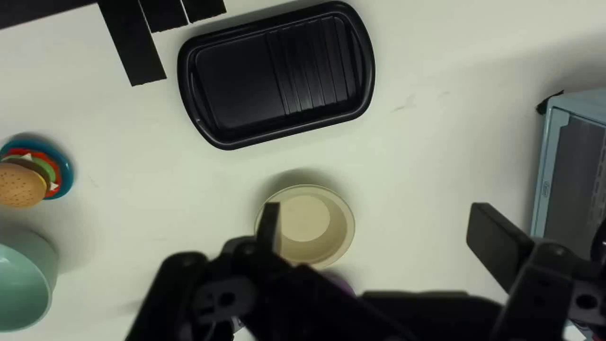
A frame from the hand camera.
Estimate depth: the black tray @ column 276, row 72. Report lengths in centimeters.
Somewhere near 48cm.
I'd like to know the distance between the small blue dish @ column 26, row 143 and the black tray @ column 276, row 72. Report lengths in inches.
~14in
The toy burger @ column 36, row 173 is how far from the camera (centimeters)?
The toy burger @ column 36, row 173 sits about 47cm away.
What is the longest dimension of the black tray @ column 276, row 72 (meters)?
It measures roughly 0.26m.
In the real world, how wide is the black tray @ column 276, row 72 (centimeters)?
Best guess: 15cm.
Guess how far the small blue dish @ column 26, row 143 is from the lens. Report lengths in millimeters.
Roughly 491mm.
